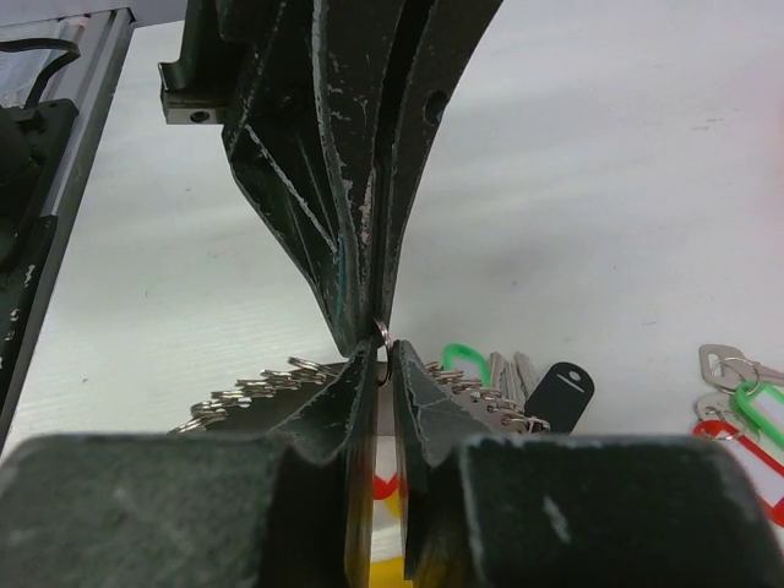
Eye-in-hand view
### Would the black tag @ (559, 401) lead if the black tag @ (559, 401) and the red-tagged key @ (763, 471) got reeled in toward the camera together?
no

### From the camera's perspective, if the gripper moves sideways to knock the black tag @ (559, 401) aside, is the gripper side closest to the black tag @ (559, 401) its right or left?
right

